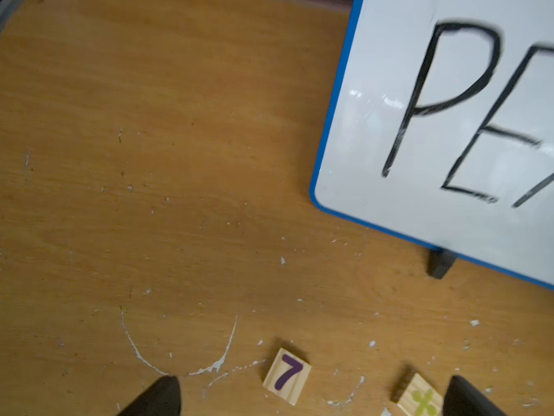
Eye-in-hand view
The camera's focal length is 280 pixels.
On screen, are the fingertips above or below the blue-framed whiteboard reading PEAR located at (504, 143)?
Below.
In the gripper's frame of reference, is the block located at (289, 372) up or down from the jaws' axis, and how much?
10 centimeters down.
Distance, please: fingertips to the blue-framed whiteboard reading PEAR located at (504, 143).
Approximately 21 centimeters.
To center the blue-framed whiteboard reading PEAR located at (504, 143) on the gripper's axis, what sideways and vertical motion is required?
15 centimeters right / 5 centimeters up.
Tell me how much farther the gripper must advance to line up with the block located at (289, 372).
Approx. 8 centimeters.
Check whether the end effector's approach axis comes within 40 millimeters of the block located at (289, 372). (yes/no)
no
